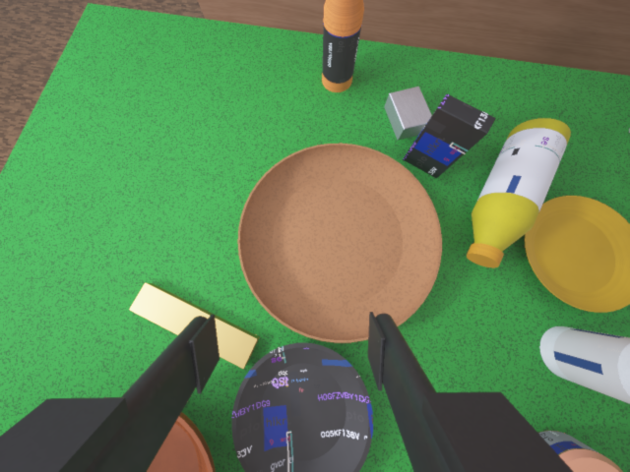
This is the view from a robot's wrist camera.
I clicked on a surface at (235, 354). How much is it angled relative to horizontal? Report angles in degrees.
0

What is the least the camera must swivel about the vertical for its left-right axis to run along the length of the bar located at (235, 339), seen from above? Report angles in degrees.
24

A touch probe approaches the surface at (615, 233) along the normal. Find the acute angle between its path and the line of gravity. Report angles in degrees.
28

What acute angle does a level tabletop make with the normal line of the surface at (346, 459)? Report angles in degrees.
53

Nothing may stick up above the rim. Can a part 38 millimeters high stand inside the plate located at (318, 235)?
No

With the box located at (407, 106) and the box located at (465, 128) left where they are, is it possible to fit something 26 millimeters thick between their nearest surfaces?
No

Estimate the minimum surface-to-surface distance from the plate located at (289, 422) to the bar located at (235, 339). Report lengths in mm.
11

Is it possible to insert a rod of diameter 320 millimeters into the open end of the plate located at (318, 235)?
No

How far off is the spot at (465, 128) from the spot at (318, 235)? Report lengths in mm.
184

